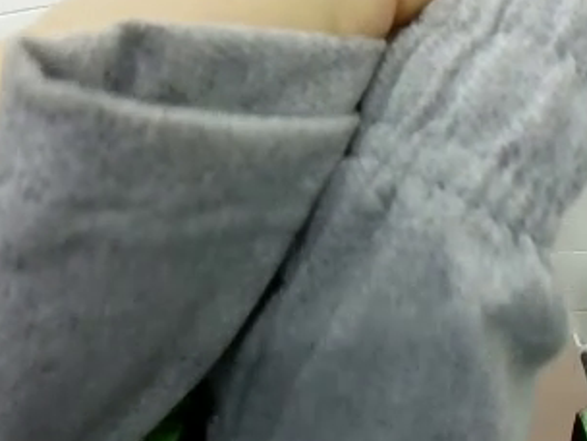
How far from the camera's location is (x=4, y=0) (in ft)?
5.645

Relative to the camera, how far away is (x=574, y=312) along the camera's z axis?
1882 mm

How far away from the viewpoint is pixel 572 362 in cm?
71.6

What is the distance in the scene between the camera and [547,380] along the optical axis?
695mm
